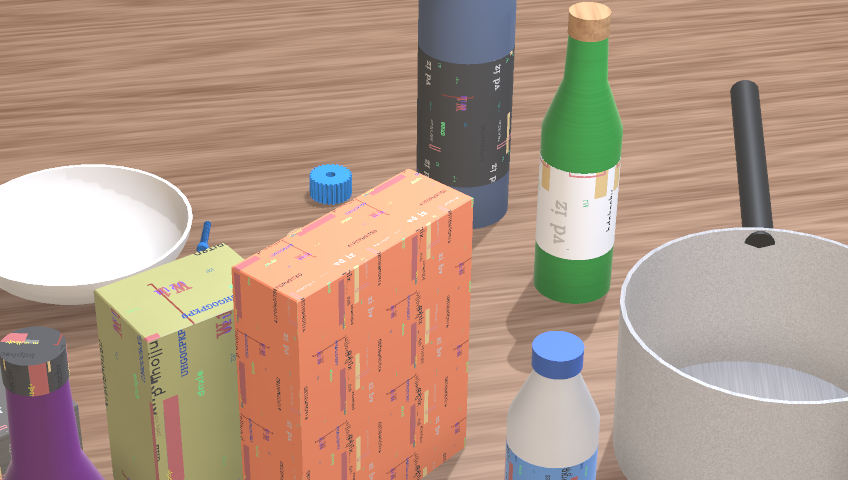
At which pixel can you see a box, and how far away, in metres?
(172,370), 1.081 metres

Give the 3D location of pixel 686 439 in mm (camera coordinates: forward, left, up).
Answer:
(1120, -164, -125)

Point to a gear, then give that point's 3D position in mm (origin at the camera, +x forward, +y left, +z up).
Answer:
(330, 184), at (1473, 77, 46)

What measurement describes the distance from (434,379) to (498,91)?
0.320 m

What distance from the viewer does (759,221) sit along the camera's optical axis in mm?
1248

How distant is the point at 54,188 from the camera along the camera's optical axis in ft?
4.724

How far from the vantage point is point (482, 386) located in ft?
4.184

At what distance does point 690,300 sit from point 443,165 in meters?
0.258

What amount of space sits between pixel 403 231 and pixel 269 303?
0.098 metres

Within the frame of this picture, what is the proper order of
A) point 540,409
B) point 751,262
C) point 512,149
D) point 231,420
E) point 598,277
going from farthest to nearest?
point 512,149 > point 598,277 > point 751,262 > point 231,420 > point 540,409

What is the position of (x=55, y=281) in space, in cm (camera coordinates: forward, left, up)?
(137.4, 28.3, -3.2)

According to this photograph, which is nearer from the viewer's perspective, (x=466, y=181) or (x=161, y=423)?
(x=161, y=423)

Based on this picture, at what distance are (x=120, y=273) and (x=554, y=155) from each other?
0.351 m

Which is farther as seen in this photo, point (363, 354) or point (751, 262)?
point (751, 262)

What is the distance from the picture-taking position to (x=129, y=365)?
1.094 metres

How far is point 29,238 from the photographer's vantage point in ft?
4.648

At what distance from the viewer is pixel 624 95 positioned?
1651mm

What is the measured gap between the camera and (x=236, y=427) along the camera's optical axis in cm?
113.6

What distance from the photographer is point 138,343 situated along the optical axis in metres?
1.070
